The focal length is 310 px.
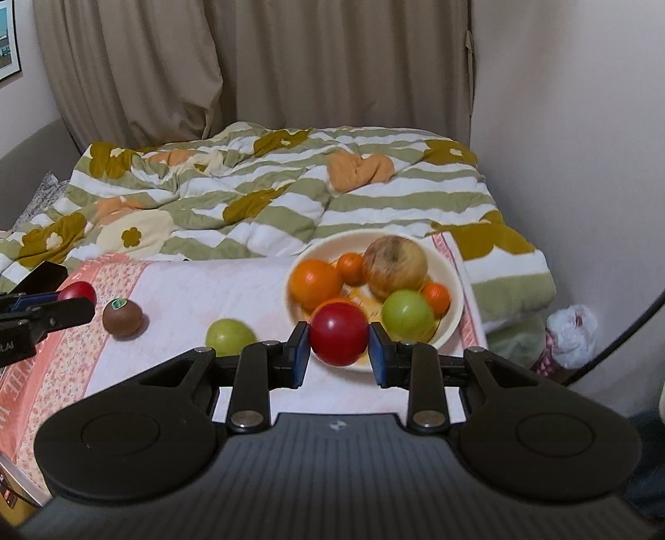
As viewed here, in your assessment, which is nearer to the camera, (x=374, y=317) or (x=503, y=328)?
(x=374, y=317)

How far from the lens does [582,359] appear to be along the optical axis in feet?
1.707

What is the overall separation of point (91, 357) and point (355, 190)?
77.4 centimetres

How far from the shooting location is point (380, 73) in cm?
120.4

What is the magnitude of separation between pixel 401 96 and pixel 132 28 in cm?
132.0

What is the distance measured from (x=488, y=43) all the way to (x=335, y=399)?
1241 millimetres

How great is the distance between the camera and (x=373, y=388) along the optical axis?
0.281 m

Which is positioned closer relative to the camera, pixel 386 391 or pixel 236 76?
pixel 386 391

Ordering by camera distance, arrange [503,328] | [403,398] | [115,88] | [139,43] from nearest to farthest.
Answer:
[403,398] < [503,328] < [139,43] < [115,88]

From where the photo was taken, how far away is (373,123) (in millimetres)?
1381

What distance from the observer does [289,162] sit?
3.391 ft

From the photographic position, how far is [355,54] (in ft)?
3.741

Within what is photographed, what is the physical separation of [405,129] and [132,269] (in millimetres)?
1180

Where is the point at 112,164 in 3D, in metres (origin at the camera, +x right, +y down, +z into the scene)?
(-0.883, -0.361, 0.950)

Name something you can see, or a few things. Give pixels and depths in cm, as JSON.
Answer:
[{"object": "rumpled green-striped flowered quilt", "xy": [290, 199], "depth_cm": 78.8}, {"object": "cream bowl", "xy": [455, 283], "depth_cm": 33.1}, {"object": "loose green fruit", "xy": [230, 335], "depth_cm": 28.4}, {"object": "brown kiwi", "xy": [123, 317], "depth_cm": 31.8}, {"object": "pale apple", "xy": [395, 266], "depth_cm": 31.9}, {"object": "plastic bag", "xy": [572, 332], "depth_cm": 56.0}]

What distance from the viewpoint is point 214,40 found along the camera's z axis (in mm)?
1040

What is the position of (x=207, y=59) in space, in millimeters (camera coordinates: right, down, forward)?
(-549, -833, 1041)

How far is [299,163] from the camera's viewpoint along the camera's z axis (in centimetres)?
101.1
